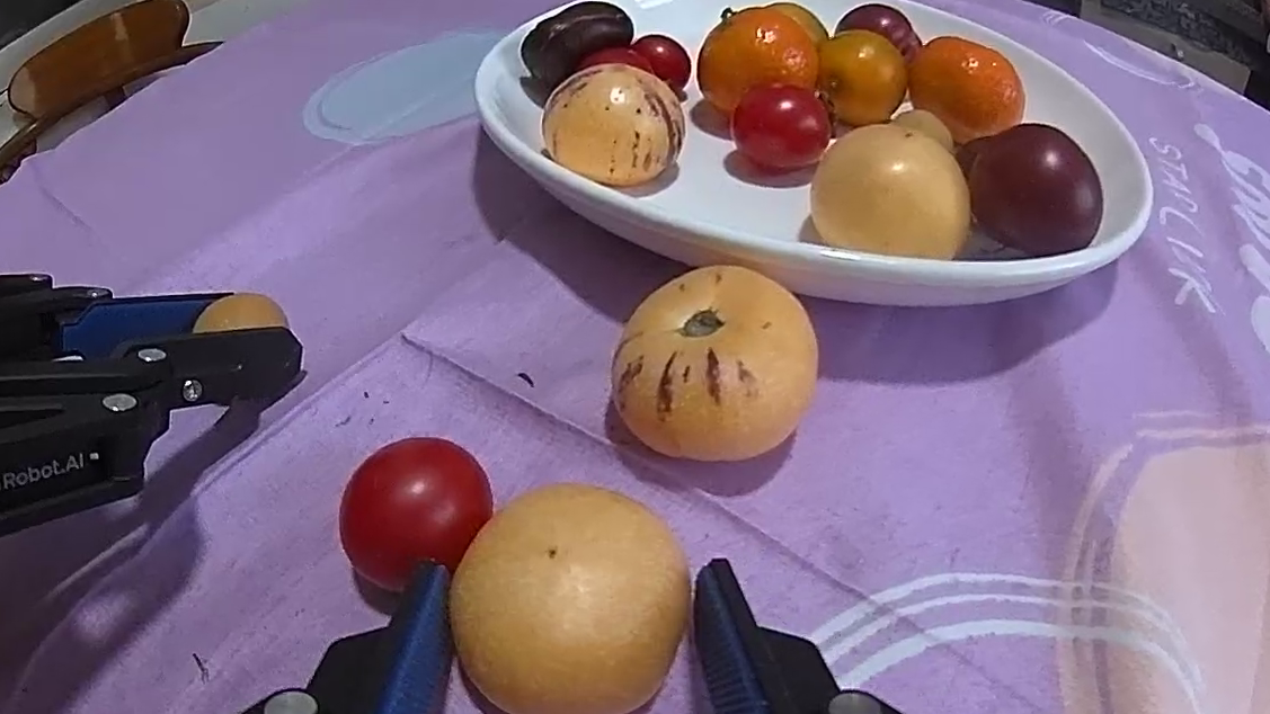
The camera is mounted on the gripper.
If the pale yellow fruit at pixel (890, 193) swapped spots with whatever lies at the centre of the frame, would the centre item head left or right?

right

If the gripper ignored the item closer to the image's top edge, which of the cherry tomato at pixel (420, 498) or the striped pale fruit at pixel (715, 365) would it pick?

the cherry tomato

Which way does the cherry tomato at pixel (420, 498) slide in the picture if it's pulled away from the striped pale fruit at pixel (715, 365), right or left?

left

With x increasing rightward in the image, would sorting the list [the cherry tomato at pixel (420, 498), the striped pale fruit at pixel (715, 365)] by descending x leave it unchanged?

no

